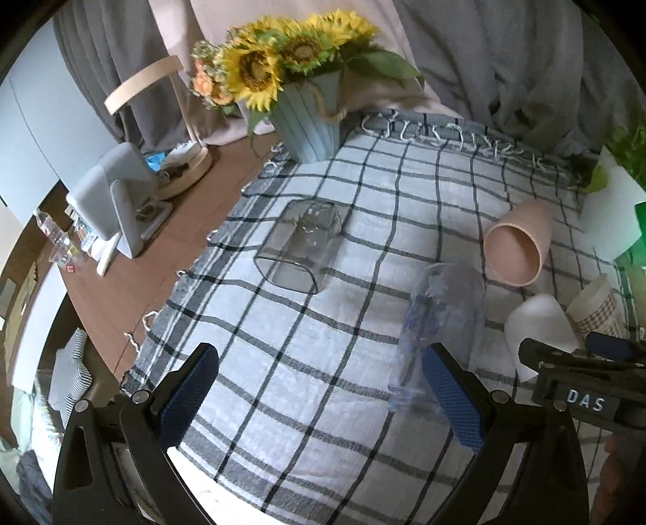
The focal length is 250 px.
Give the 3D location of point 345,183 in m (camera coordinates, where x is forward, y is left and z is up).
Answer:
(0.357, -0.039, 0.138)

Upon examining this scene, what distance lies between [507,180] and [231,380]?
494 millimetres

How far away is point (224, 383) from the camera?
226 mm

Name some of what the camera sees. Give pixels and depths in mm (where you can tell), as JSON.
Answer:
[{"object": "wooden lamp", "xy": [149, 76]}, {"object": "clear square cup", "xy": [301, 246]}, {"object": "cloth", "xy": [323, 323], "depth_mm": 244}, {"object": "clear round cup", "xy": [440, 323]}]

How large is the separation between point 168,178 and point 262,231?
31.1cm

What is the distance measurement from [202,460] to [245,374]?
11.1cm

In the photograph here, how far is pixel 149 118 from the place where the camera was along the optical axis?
0.510 m

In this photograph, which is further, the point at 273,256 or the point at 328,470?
the point at 273,256

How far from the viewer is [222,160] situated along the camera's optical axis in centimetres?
50.8

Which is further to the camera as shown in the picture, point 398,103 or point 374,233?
point 398,103

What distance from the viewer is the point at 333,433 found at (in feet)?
0.605

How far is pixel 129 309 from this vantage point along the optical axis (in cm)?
31.4

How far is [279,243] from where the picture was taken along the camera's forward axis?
305 millimetres

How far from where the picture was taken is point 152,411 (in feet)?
0.191

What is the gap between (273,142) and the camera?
19.72 inches

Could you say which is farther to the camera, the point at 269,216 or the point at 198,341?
the point at 269,216

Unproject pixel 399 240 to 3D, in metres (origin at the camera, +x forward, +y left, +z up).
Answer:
(0.282, -0.094, 0.040)

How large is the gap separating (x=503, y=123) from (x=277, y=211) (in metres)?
0.446
